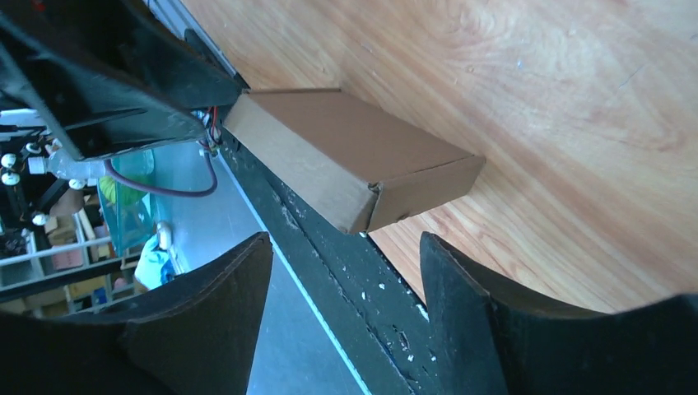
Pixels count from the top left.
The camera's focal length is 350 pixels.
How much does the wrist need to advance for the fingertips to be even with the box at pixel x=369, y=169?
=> 3 cm
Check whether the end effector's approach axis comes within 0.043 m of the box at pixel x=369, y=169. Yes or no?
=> Yes
